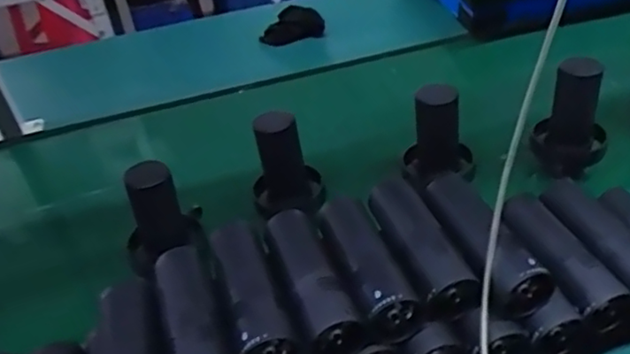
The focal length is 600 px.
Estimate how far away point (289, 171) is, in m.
0.72
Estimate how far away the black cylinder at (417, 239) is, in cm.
60.3
